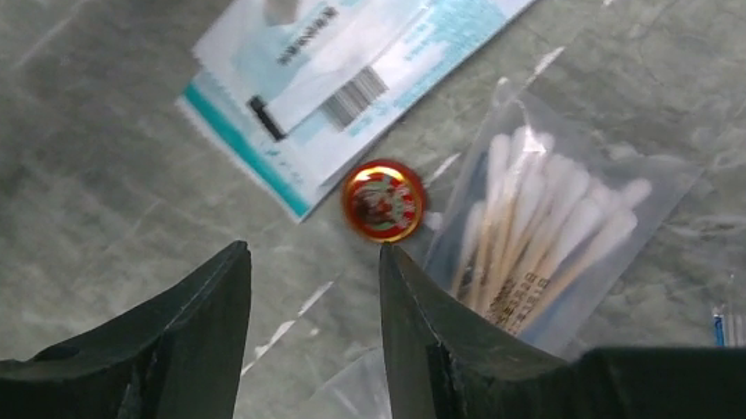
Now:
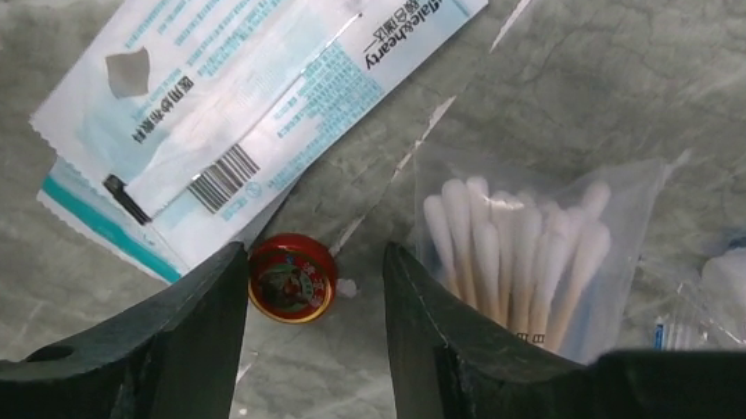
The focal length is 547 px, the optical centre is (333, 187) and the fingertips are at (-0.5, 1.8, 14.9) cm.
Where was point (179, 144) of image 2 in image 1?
[317, 67]
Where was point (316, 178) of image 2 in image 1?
[424, 111]
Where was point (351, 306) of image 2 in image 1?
[432, 239]
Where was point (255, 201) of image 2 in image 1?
[380, 119]
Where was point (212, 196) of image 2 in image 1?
[343, 114]
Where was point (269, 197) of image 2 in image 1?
[392, 116]
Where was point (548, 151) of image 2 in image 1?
[645, 108]
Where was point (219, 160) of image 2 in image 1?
[351, 81]
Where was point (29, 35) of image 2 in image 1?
out of view
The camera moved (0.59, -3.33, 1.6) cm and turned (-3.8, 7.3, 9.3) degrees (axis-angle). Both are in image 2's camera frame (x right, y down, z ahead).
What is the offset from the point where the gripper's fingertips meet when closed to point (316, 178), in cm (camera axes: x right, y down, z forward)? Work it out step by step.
Match in image 1: (424, 111)
Lens distortion: small
With the camera's turn undone = (424, 111) rotated by (3.8, -7.3, -9.3) degrees = (338, 67)
Parallax in y = 67 - 178 = -111 px
Pixels from centre = 67 - 187 = -120 px
Depth = (focal length * move down - pixels from centre * move ahead) / parallax = (547 * (-3.33) - (-120) * 1.6) / (-111) = (-1821.51 - (-192)) / (-111) = -1629.51 / (-111) = 14.7 cm
Right of the camera = (x - centre x) * depth / focal length = (316 - 333) * 14.7 / 547 = -0.5 cm
Down from the camera = (y - centre y) * depth / focal length = (178 - 187) * 14.7 / 547 = -0.2 cm
From the fingertips = (right, down, depth) - fingertips = (-0.5, -0.2, 14.7) - (-0.5, 1.8, 14.9) = (0.0, -2.0, -0.2) cm
Would closing now pinch that exact spot? maybe
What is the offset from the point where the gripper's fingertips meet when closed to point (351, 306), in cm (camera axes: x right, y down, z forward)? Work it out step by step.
Match in image 1: (432, 239)
Lens distortion: small
With the camera's turn undone = (432, 239) rotated by (3.8, -7.3, -9.3) degrees = (365, 191)
Parallax in y = 191 - 306 = -115 px
Pixels from centre = 191 - 187 = 4 px
Depth = (focal length * move down - pixels from centre * move ahead) / parallax = (547 * (-3.33) - 4 * 1.6) / (-115) = (-1821.51 - 6.4) / (-115) = -1827.91 / (-115) = 15.9 cm
Right of the camera = (x - centre x) * depth / focal length = (351 - 333) * 15.9 / 547 = 0.5 cm
Down from the camera = (y - centre y) * depth / focal length = (306 - 187) * 15.9 / 547 = 3.5 cm
From the fingertips = (right, down, depth) - fingertips = (0.5, 3.5, 15.9) - (-0.5, 1.8, 14.9) = (1.0, 1.7, 1.0) cm
Would closing now pinch that exact spot? no
